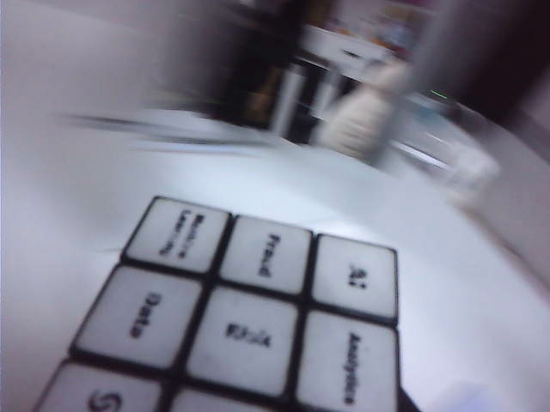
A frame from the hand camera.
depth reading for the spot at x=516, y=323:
13.7 in
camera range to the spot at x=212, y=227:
3.5 in
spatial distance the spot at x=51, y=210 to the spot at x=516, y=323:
14.6 in
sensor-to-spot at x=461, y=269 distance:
14.7 in
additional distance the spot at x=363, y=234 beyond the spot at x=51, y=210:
5.3 in
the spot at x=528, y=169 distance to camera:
25.1 in
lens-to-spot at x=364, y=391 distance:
2.7 in
